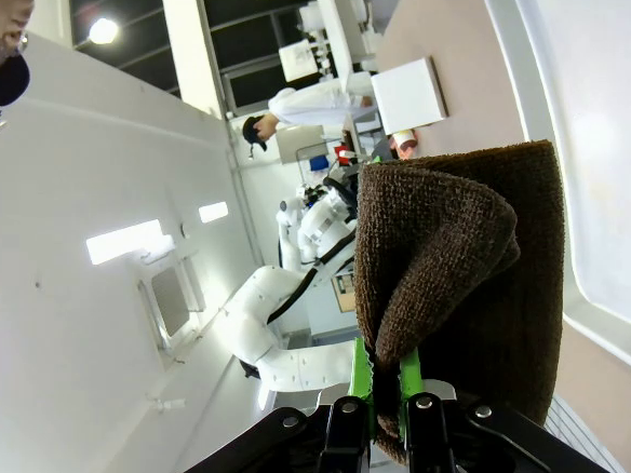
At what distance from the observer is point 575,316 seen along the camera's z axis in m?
0.29

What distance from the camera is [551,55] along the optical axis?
267mm

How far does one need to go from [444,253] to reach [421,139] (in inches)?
28.86

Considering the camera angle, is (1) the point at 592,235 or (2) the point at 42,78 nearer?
(1) the point at 592,235

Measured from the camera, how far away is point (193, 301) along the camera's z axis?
10.820 feet

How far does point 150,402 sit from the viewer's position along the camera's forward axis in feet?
7.44

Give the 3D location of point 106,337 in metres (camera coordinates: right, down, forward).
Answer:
(-1.231, 0.590, 2.049)

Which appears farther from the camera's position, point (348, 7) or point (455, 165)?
point (348, 7)

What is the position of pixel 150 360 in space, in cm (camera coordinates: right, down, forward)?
(-112.4, 84.1, 244.3)

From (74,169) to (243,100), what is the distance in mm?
3999

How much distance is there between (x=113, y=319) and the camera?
7.146 feet

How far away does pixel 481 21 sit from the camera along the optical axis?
0.37 meters

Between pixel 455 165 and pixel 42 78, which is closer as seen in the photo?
pixel 455 165

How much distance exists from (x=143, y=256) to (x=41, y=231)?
1.05m

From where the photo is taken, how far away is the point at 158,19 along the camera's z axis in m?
4.93

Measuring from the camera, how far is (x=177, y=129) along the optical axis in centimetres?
400.1

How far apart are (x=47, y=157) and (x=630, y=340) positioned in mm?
2440
